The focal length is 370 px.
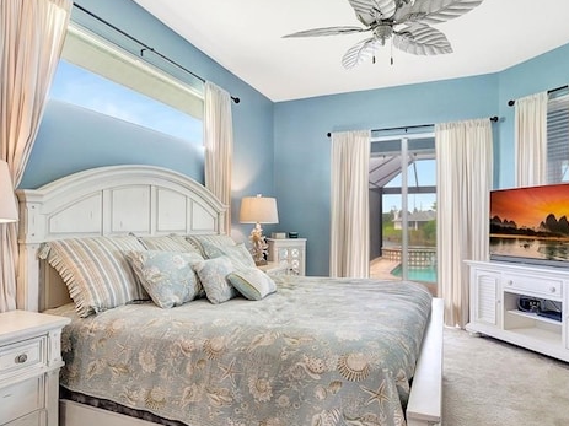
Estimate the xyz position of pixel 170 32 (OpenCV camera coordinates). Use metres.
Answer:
(-0.99, -1.56, 3.31)

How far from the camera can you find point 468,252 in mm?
4208

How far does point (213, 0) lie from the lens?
9.51ft

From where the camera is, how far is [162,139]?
3.24 m

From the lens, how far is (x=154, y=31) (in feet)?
10.3

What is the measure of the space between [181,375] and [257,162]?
11.5 ft

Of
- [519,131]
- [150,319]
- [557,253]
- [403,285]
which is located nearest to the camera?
[150,319]

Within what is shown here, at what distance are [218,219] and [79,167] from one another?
144cm

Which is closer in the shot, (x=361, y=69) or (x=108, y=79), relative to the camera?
(x=108, y=79)

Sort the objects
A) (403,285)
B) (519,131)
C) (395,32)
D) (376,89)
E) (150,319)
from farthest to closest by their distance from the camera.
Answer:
(376,89) > (519,131) > (403,285) > (395,32) > (150,319)

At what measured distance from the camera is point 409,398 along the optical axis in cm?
132

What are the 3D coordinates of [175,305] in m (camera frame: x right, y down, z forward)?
(-0.61, 0.52, 2.07)

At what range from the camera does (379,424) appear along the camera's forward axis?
1.25m

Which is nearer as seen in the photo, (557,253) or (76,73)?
(76,73)

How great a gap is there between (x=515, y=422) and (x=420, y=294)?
0.89 m

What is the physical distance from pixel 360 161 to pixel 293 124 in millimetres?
1125

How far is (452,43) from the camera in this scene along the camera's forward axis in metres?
3.55

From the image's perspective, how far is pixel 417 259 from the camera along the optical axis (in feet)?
15.3

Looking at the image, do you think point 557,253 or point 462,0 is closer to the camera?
point 462,0

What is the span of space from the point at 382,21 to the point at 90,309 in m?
2.21

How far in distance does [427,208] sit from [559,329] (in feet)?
6.05

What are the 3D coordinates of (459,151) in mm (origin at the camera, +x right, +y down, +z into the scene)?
(2018, -704, 4294)

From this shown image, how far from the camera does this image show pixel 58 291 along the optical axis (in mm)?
2205
